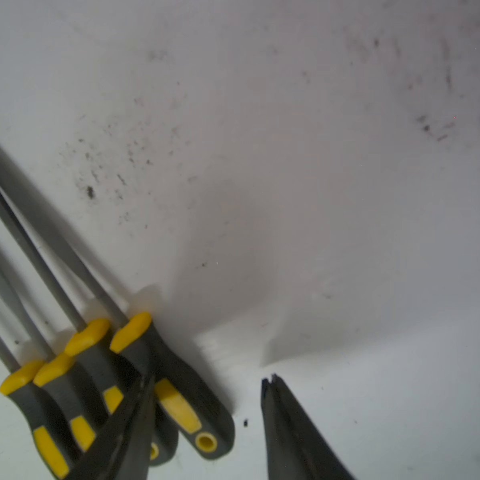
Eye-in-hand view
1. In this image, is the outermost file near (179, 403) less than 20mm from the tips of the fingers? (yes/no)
Yes.
